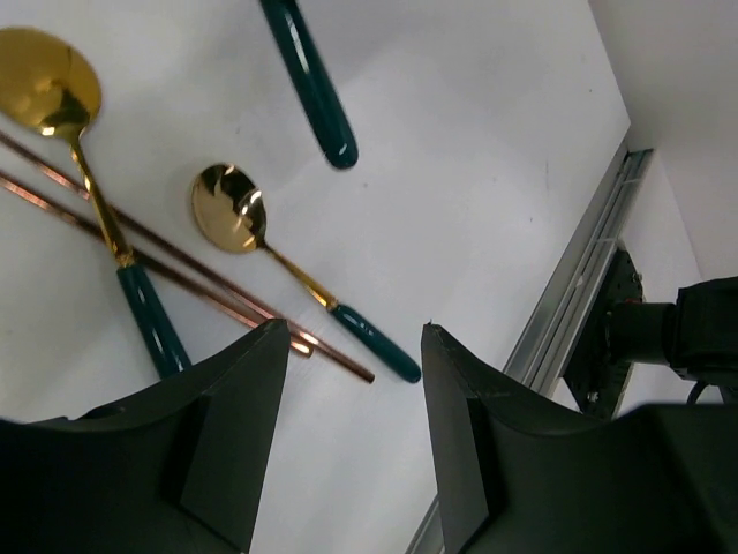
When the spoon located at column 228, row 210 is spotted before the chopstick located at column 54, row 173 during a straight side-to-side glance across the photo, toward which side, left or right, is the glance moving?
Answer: left
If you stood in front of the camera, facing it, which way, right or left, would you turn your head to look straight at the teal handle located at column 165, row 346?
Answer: right
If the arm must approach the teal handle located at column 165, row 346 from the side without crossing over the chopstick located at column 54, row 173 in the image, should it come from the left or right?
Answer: right
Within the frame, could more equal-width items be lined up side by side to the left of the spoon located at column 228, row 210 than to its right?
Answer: no
